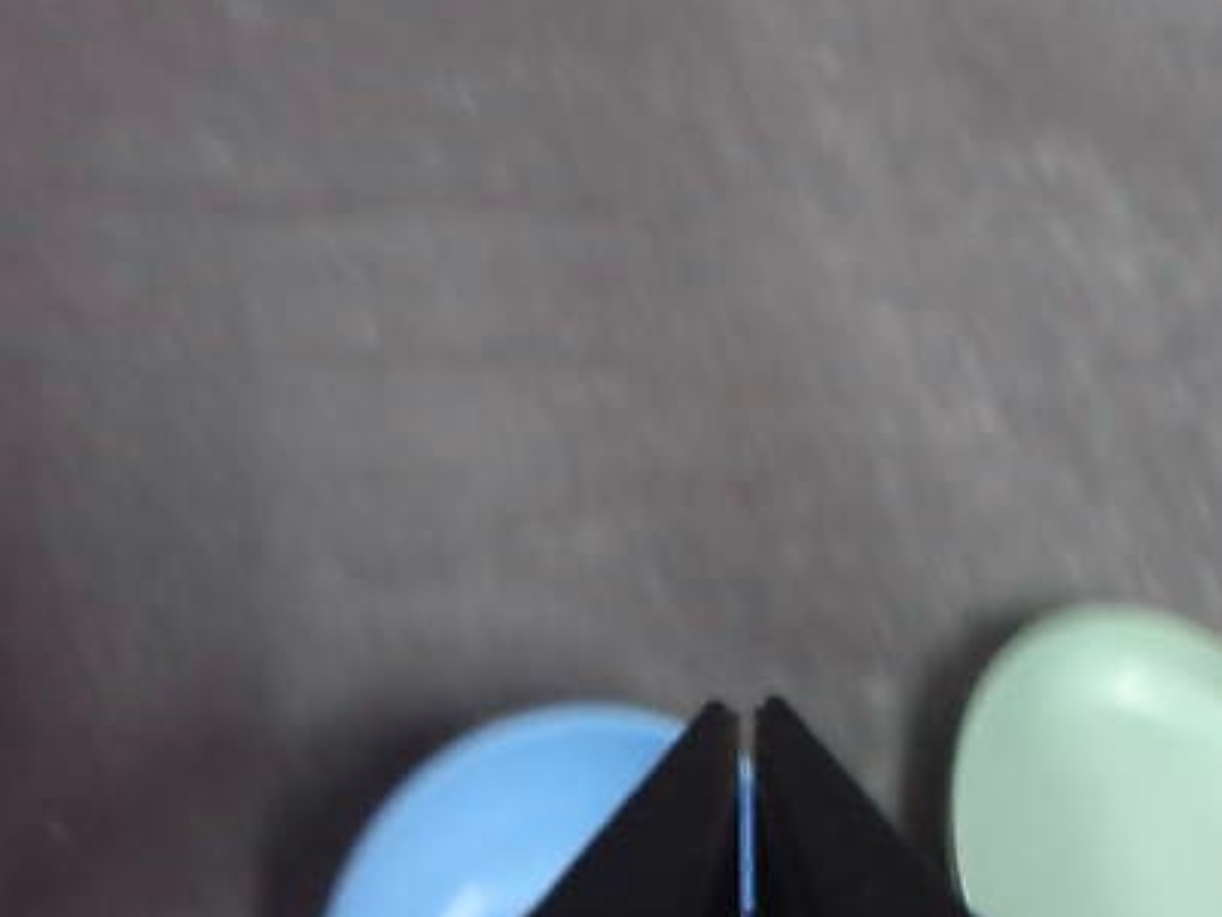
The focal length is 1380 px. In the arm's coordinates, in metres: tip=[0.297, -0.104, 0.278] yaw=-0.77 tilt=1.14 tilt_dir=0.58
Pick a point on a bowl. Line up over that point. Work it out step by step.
Bowl: pixel (467, 894)
Spot straight below the gripper: below the image
Gap right in the image ≈ 0.035 m
Gap up in the image ≈ 0.084 m
Image right, in the arm's axes = (cos(yaw), sin(yaw)) = (cos(-0.77), sin(-0.77)) = (0.718, -0.696)
Image up, in the arm's axes = (-sin(yaw), cos(yaw)) = (0.696, 0.718)
Move = gap right · image right + gap up · image up = 0.035 · (0.718, -0.696) + 0.084 · (0.696, 0.718) = (0.084, 0.036) m
Goal = tip + move = (0.297, -0.104) + (0.084, 0.036) = (0.381, -0.068) m
Distance to move = √(0.084² + 0.036²) = 0.091 m
Lined up to begin with (within 0.02 m)? 0.091 ≥ 0.02, so no
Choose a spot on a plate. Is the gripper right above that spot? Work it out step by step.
Plate: pixel (1190, 863)
Spot straight below the gripper: below the image
Gap right in the image ≈ 0.288 m
Gap up in the image ≈ 0.144 m
Image right, in the arm's axes = (cos(yaw), sin(yaw)) = (cos(-0.77), sin(-0.77)) = (0.718, -0.696)
Image up, in the arm's axes = (-sin(yaw), cos(yaw)) = (0.696, 0.718)
Move = gap right · image right + gap up · image up = 0.288 · (0.718, -0.696) + 0.144 · (0.696, 0.718) = (0.307, -0.097) m
Goal = tip + move = (0.297, -0.104) + (0.307, -0.097) = (0.604, -0.201) m
Distance to move = √(0.307² + (-0.097)²) = 0.322 m
Lined up (within 0.02 m)? 0.322 ≥ 0.02, so no
